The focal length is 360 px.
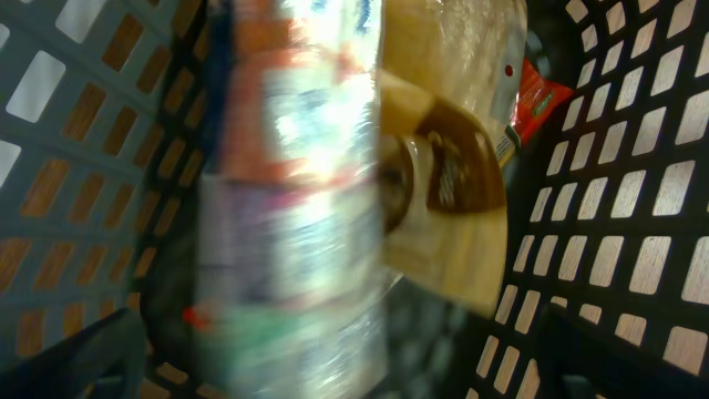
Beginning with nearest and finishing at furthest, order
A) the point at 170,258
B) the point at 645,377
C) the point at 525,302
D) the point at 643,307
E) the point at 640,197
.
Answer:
the point at 645,377, the point at 643,307, the point at 640,197, the point at 525,302, the point at 170,258

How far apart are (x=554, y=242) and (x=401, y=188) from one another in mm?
106

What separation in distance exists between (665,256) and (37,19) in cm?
26.5

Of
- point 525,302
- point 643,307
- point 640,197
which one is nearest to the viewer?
point 643,307

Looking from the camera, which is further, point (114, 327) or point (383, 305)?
point (383, 305)

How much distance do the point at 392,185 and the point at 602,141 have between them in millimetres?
133

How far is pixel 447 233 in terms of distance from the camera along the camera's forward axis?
0.673 ft

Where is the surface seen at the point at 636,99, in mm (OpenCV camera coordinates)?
(161, -58, 204)

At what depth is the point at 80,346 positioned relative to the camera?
7.2 centimetres

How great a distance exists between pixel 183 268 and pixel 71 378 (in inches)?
7.56

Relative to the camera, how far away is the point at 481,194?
0.647 ft

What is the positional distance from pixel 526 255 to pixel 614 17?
0.173 m

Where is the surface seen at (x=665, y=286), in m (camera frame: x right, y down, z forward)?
(0.128, 0.035, 0.146)

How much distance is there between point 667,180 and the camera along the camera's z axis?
0.543ft

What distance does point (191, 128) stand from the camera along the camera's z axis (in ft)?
0.759

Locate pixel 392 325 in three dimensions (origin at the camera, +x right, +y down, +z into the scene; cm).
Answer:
(2.7, 9.1, 26.1)

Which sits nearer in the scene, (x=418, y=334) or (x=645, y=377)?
(x=645, y=377)

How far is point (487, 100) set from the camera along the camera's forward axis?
0.748ft

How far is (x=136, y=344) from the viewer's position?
0.302 ft

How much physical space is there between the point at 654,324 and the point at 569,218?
84mm

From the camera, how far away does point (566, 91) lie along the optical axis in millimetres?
264

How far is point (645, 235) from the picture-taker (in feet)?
0.540

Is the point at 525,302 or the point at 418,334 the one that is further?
the point at 418,334
